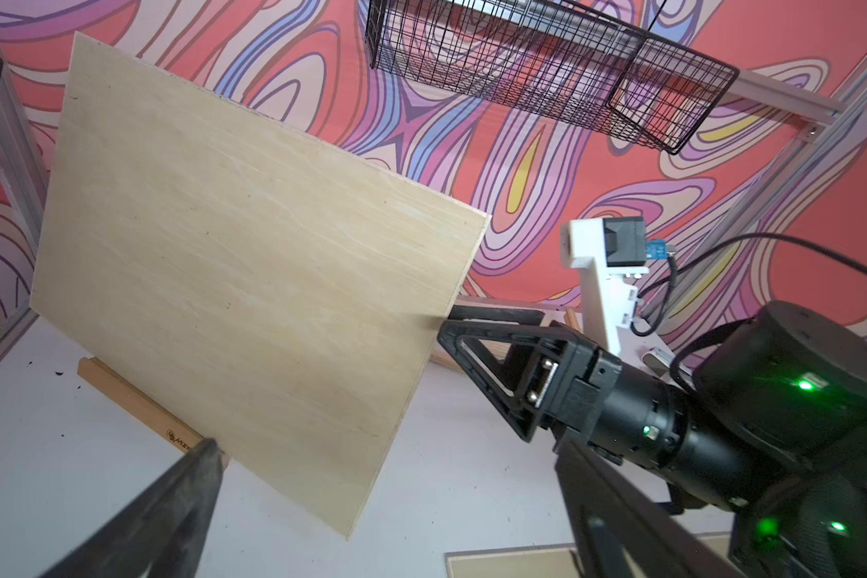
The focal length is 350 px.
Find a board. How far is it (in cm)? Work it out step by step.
Position in the image: (251, 267)
Opposite edges: (160, 404), (284, 125)
Span in pixels = sqrt((284 - 160)^2 + (404 - 125)^2) = 305 px
Physical span ≈ 27.8 cm
Distance from the camera = focal length * physical span / span in pixels = 350 * 27.8 / 305 = 31.9 cm
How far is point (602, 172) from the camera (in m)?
0.621
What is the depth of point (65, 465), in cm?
35.1
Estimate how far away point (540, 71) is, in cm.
50.3
